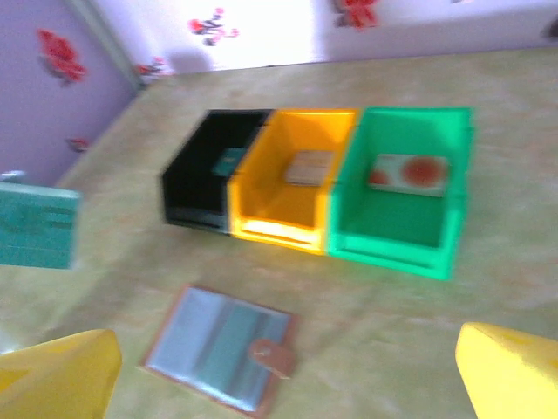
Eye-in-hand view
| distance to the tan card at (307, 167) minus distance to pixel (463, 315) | 0.161 m |
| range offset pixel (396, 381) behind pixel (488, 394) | 0.215 m |
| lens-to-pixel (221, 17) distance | 0.672 m |
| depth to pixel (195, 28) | 0.716 m |
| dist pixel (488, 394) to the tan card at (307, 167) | 0.406 m |
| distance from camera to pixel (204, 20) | 0.692 m |
